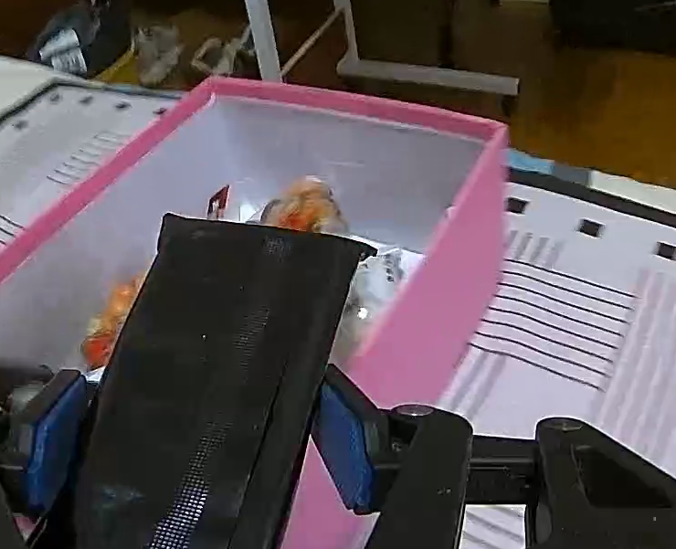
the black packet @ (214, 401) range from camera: 12.1 centimetres.
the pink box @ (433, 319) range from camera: 30.7 centimetres.
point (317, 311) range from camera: 13.6 centimetres.
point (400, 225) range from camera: 43.0 centimetres.
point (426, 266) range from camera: 28.0 centimetres.
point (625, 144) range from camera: 119.0 centimetres.
